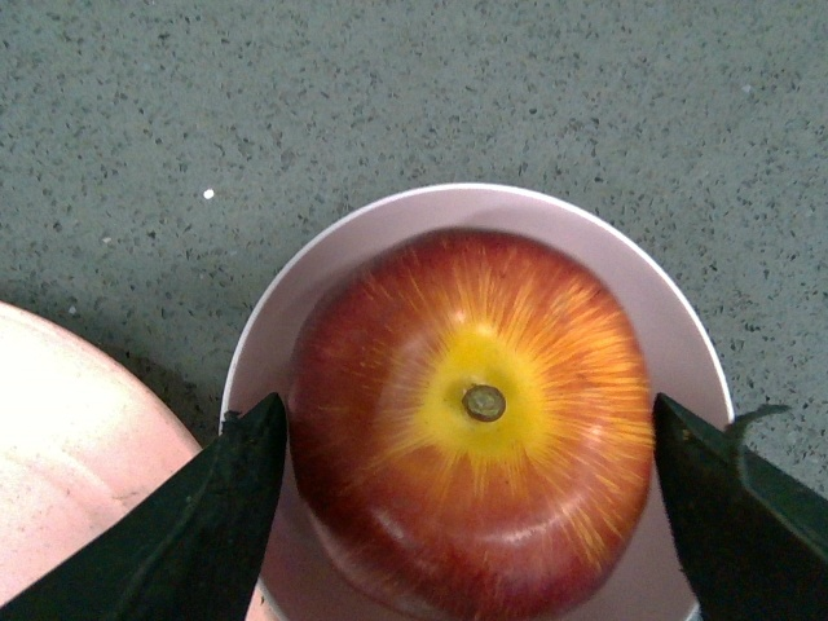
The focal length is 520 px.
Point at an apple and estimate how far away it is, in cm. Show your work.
Position in the image: (472, 414)
Edges: (290, 424), (651, 424)
Apparent span = 651 - 290 = 361 px
Real span ≈ 6.4 cm
Depth = focal length * real span / apparent span = 520 * 6.4 / 361 = 9.2 cm
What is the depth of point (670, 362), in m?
0.127
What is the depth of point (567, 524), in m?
0.083
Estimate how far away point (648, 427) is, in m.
0.091
